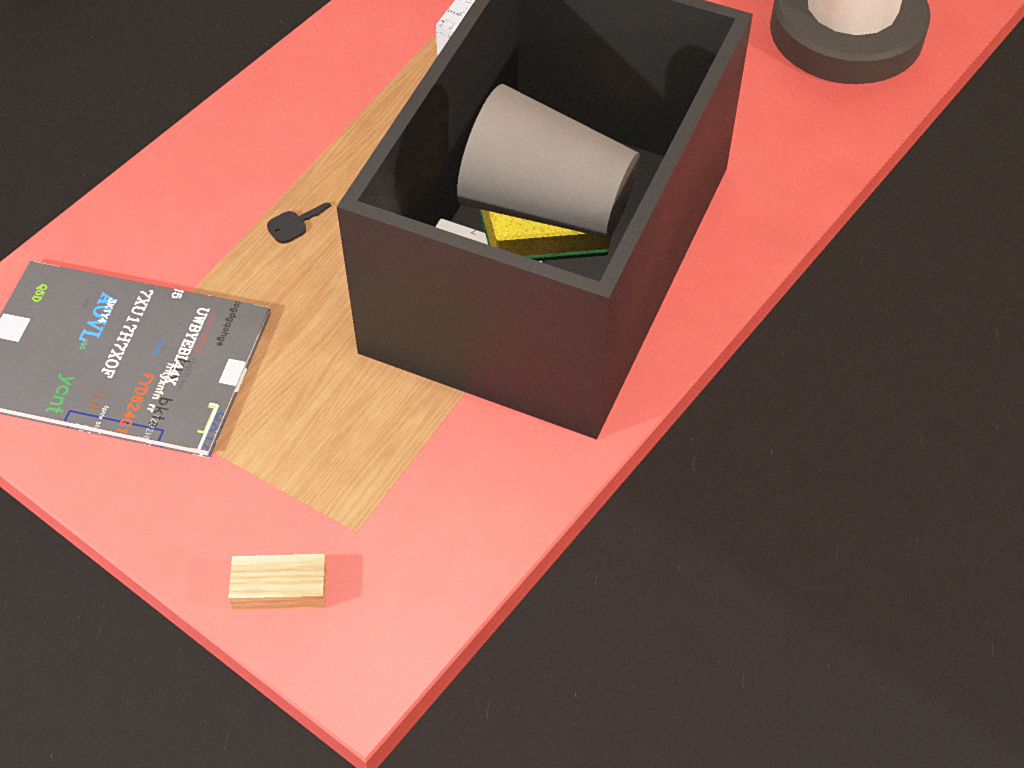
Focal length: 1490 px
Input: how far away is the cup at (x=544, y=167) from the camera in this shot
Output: around 103.1 centimetres
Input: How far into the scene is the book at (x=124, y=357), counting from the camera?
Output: around 114.7 centimetres
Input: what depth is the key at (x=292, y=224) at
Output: around 123.2 centimetres
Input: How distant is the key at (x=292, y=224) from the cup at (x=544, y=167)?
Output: around 28.7 centimetres
